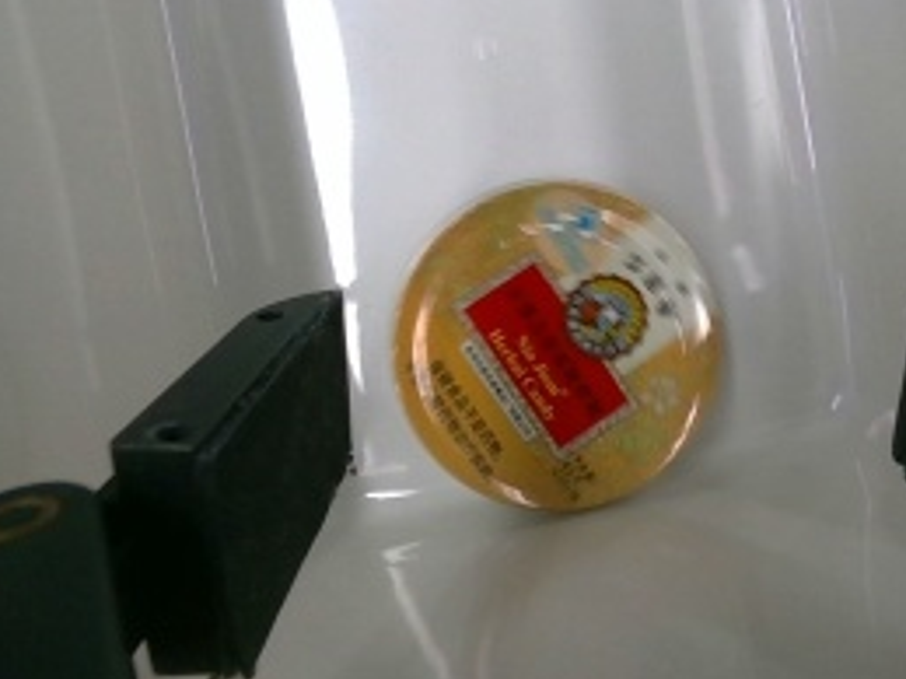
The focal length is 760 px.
> How far should the jaws open to grab the round gold tin (meters)? A rough figure will do.
About 0.08 m.
